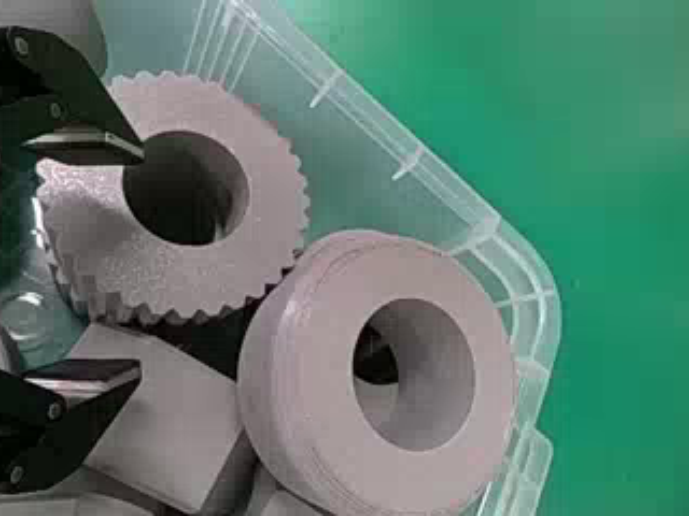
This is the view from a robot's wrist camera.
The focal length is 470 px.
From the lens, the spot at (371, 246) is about 16cm away.
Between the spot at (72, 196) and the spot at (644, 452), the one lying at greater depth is the spot at (644, 452).
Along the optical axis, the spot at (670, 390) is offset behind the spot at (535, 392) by 26cm.
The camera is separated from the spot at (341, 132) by 21cm.
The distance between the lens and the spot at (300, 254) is 21cm.
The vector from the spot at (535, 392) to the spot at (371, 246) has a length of 10cm.
